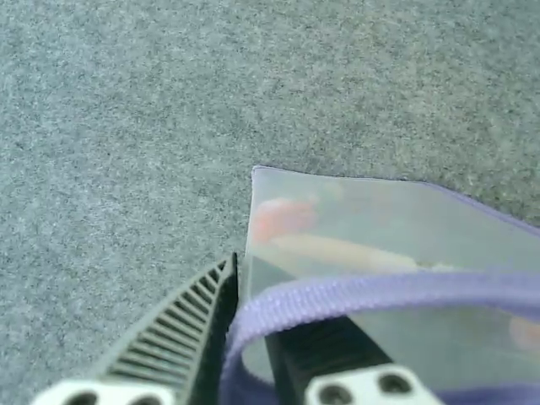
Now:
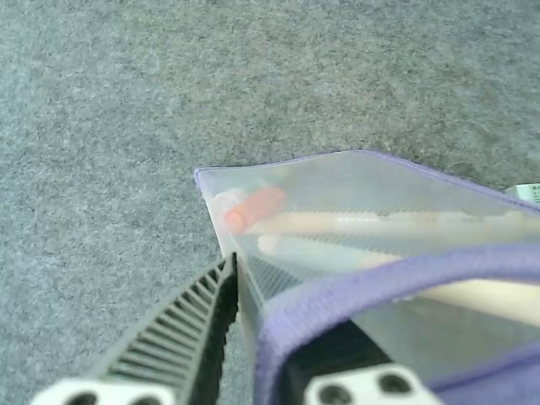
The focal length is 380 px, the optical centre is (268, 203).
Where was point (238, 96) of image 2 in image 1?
[331, 93]
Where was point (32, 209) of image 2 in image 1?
[108, 153]
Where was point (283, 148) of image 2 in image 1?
[363, 155]
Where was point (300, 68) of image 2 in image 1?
[400, 81]
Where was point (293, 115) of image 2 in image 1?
[381, 125]
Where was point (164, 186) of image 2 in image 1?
[238, 163]
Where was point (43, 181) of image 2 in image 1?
[124, 129]
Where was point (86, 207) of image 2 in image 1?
[159, 164]
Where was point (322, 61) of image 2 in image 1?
[424, 79]
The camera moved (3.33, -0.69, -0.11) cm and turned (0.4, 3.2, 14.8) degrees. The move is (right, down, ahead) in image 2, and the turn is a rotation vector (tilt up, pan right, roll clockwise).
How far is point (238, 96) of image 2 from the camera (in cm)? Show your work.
In image 1: (331, 93)
Lens distortion: small
Without the rotation = (331, 93) rotated by (-0.4, -3.2, -14.8) degrees = (280, 87)
Parallax in x = 280 - 238 = 42 px
Pixels from centre = 280 - 268 = 12 px
Depth = (focal length * move right - pixels from centre * move ahead) / parallax = (380 * 3.33 - 12 * (-0.11)) / 42 = (1265.4 - (-1.32)) / 42 = 1266.72 / 42 = 30.2 cm
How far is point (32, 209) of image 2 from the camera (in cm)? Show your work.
In image 1: (108, 153)
Lens distortion: small
Without the rotation = (108, 153) rotated by (-0.4, -3.2, -14.8) degrees = (75, 201)
Parallax in x = 75 - 32 = 43 px
Pixels from centre = 75 - 268 = -193 px
Depth = (focal length * move right - pixels from centre * move ahead) / parallax = (380 * 3.33 - (-193) * (-0.11)) / 43 = (1265.4 - 21.23) / 43 = 1244.17 / 43 = 28.9 cm
